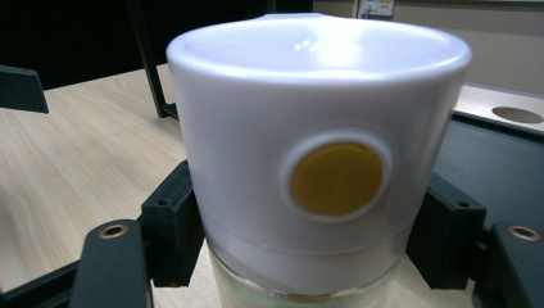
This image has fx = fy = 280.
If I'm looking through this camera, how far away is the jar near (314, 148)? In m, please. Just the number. 0.045
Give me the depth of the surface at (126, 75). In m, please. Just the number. 0.542
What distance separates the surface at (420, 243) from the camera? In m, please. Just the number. 0.078
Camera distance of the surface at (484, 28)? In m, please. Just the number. 1.226
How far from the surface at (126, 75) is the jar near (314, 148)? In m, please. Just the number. 0.596
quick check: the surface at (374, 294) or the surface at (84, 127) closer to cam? surface at (374, 294)
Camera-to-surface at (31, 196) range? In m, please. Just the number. 0.248
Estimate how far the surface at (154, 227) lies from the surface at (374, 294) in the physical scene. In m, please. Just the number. 0.058
